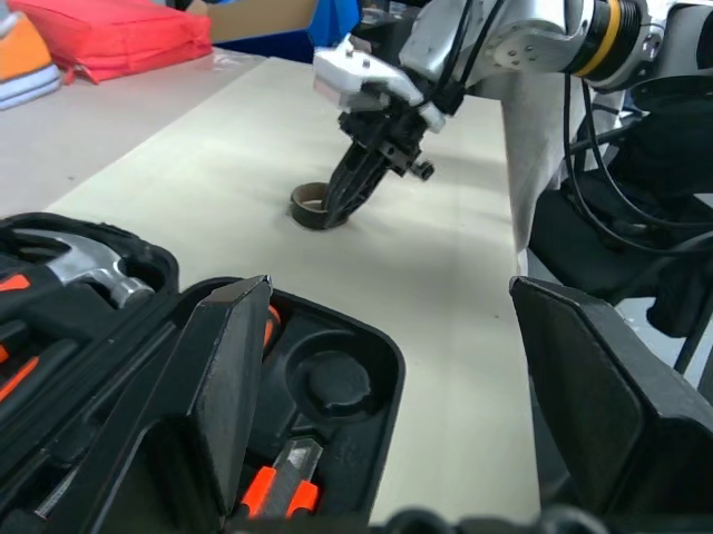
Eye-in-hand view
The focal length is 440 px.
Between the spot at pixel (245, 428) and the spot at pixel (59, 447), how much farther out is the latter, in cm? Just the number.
9.8
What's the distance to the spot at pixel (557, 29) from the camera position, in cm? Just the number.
28.7
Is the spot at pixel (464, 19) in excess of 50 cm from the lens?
no
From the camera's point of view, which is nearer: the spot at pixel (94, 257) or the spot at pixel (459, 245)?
spot at pixel (94, 257)
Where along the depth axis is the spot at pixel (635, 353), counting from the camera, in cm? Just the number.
6.6
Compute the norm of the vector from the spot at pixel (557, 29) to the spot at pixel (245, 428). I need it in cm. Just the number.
32.0
